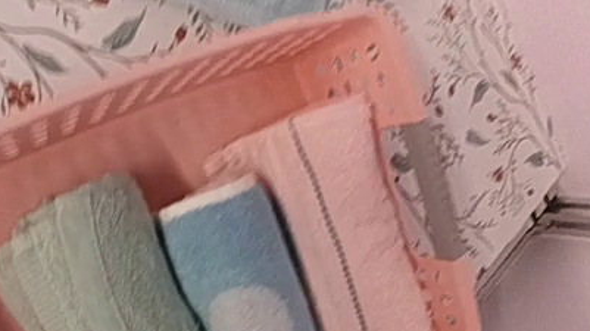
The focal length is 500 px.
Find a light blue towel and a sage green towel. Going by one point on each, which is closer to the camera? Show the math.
Light blue towel: at (225, 246), depth ≈ 23.0 cm
Sage green towel: at (89, 259), depth ≈ 19.6 cm
Comparison: 19.6 < 23.0
Closer: sage green towel
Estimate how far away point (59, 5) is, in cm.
23.7
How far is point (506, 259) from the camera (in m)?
0.456
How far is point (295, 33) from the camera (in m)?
0.218
